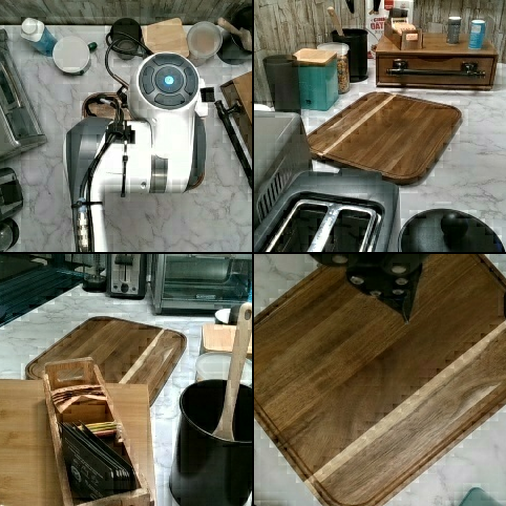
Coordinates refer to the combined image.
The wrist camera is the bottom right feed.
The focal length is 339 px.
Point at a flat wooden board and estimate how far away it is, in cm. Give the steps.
Position in the image: (386, 391)
Opposite edges: (275, 445), (496, 268)
Span in the image = √((496 - 275)² + (445 - 268)²) = 283 px
Actual span ≈ 39.8 cm
Depth = focal length × actual span / span in the image = 339 × 39.8 / 283 = 47.7 cm
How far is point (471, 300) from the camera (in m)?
0.485
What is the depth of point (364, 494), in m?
0.452
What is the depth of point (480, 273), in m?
0.491
